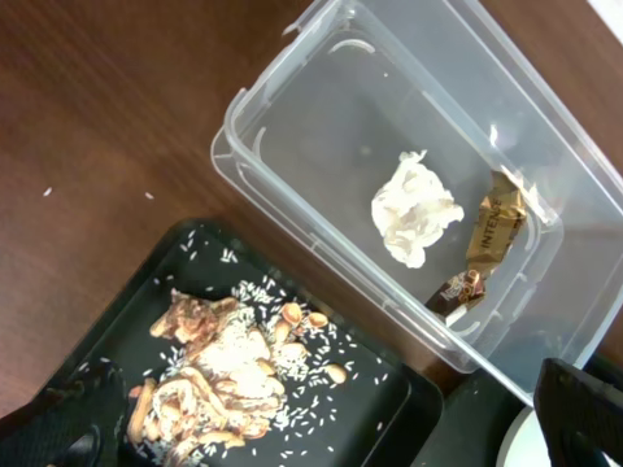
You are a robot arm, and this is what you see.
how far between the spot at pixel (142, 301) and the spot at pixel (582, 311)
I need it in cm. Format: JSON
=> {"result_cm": 35.4}
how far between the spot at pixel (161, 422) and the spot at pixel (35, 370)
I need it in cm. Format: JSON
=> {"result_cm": 9.6}
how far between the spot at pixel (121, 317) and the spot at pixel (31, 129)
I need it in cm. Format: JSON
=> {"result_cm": 14.7}
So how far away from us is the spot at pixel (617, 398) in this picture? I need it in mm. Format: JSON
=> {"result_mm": 70}
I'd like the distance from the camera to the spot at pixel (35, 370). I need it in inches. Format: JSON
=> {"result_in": 12.1}
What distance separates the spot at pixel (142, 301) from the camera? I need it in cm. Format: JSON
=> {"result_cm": 32.2}
